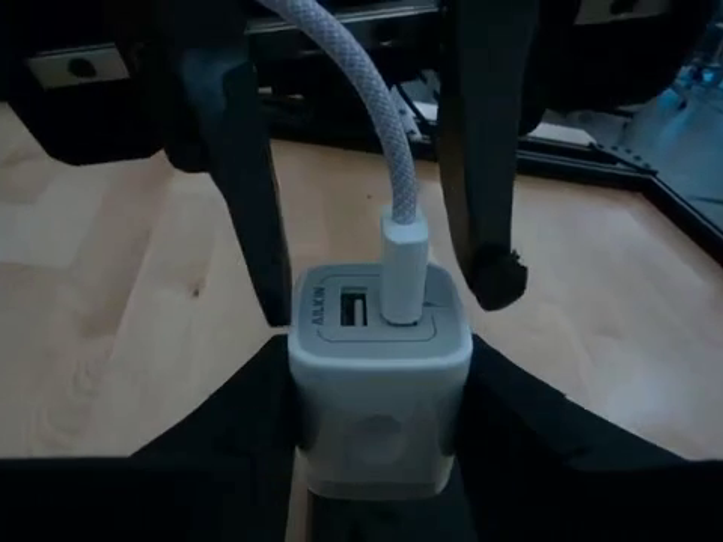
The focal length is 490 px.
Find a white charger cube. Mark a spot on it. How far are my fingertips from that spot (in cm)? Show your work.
Where the fingertips would meet: pixel (368, 358), depth ≈ 10.9 cm
White charger cube: pixel (381, 371), depth ≈ 8.3 cm
Ahead = object depth - fingertip depth = 8.3 - 10.9 = -2.6 cm
Right of the fingertips ≈ 0.0 cm
Down from the fingertips ≈ -0.2 cm
Straight-line distance = sqrt(ahead^2 + right^2 + down^2) = sqrt((-2.6)^2 + 0.0^2 + (-0.2)^2) = 2.6 cm
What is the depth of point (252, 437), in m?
0.062
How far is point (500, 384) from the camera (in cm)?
7.9
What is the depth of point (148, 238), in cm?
34.2
